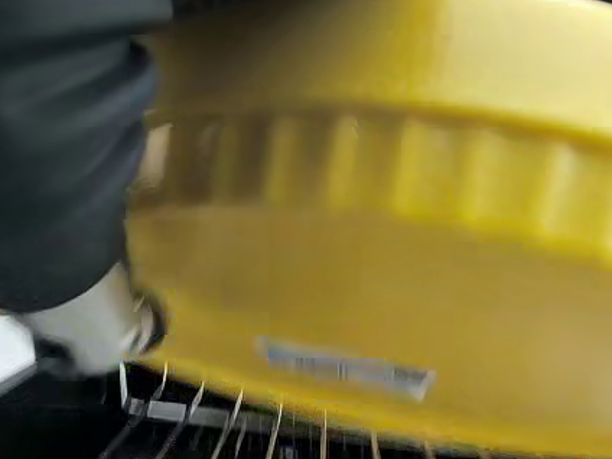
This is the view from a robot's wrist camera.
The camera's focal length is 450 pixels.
### Work out how far pixel [442, 360] is from the camera's viewpoint. I need it in m. Tell me briefly.
Estimated at 0.13 metres.

### Work out how far pixel [384, 205] is from the camera's viewpoint. I need it in m. Tell me briefly.
Estimated at 0.08 metres.

### Work out how far pixel [325, 36] is from the camera's viewpoint. I need it in m. Tell me briefly.
Estimated at 0.08 metres.

### Work out how far pixel [126, 285] is from the camera's viewpoint. I need it in m. Tell me briefly.
Estimated at 0.09 metres.

